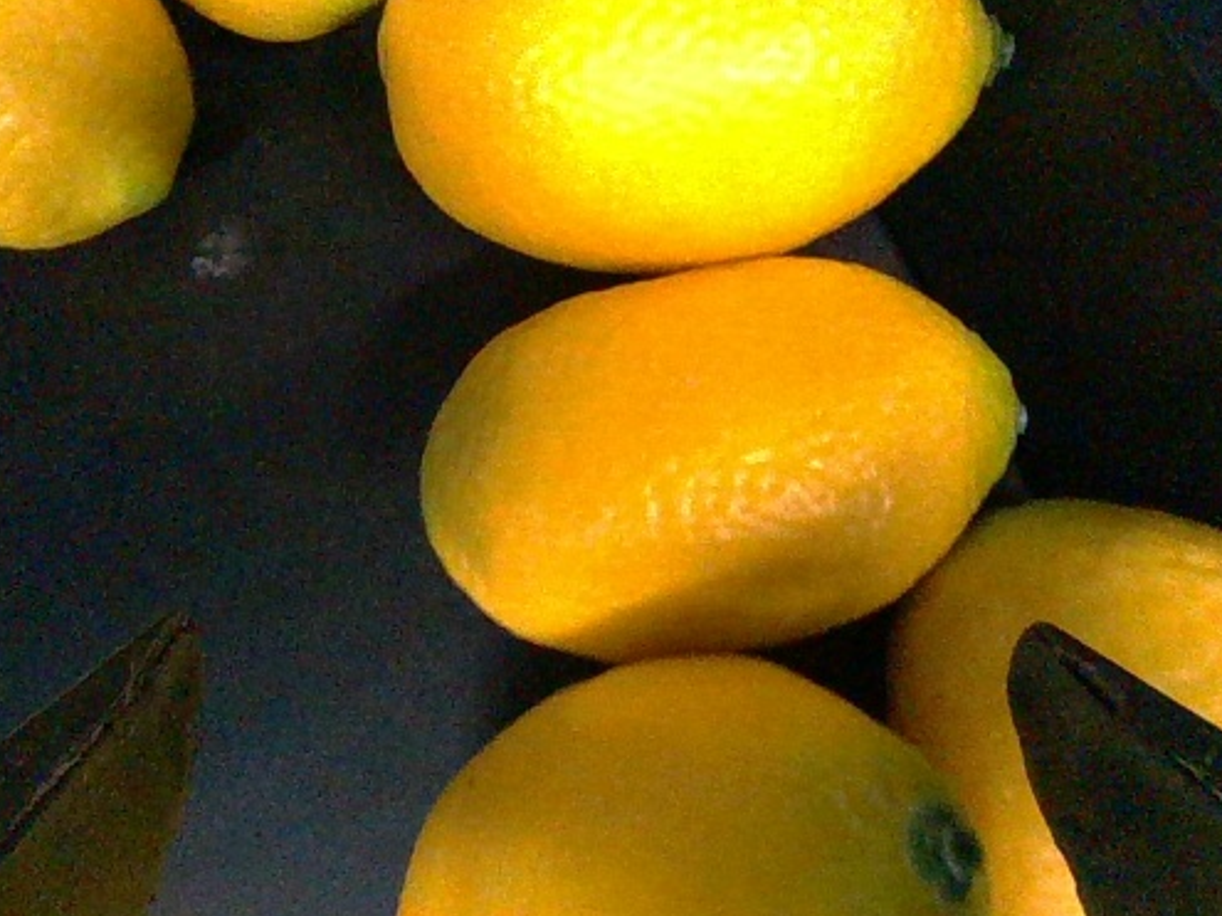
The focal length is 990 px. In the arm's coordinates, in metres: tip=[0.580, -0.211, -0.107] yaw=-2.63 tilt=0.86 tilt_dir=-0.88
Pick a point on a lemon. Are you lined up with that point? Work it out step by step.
Lemon: at (682, 855)
Spot straight below the gripper: (620, 667)
Gap right in the image ≈ 0.008 m
Gap up in the image ≈ -0.019 m
Image right, in the arm's axes = (cos(yaw), sin(yaw)) = (cos(-2.63), sin(-2.63)) = (-0.872, -0.490)
Image up, in the arm's axes = (-sin(yaw), cos(yaw)) = (0.490, -0.872)
Move = gap right · image right + gap up · image up = 0.008 · (-0.872, -0.490) + (-0.019) · (0.490, -0.872) = (-0.016, 0.013) m
Target = tip + move = (0.580, -0.211) + (-0.016, 0.013) = (0.564, -0.198) m
Length of the move = √((-0.016)² + 0.013²) = 0.021 m
Lined up (within 0.02 m)? 0.021 ≥ 0.02, so no
